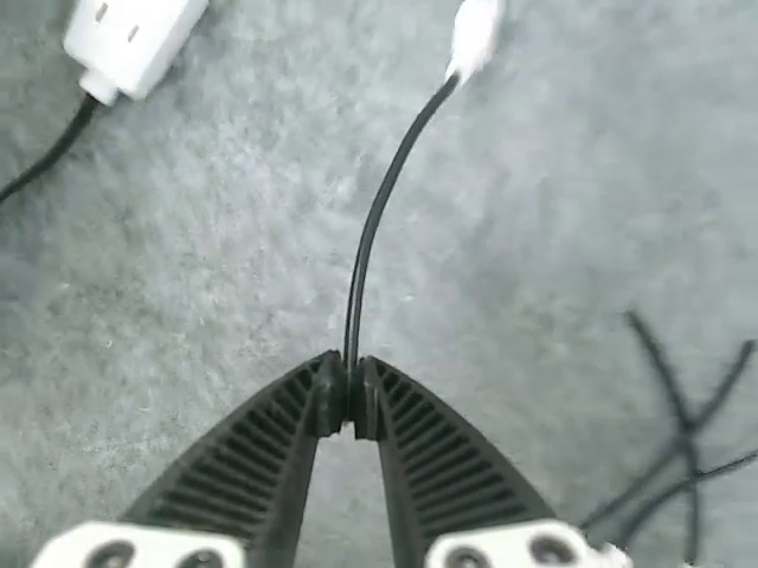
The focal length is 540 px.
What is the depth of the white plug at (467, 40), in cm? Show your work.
True size: about 2.0 cm
Opposite edges: (451, 38), (495, 46)
Size in the image = sqrt((495 - 451)^2 + (46 - 38)^2) = 45 px
Depth = focal length * true size / size in the image = 540 * 2.0 / 45 = 24.0 cm
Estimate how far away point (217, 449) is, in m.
0.09
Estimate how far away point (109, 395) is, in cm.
22.1
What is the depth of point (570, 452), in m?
0.25
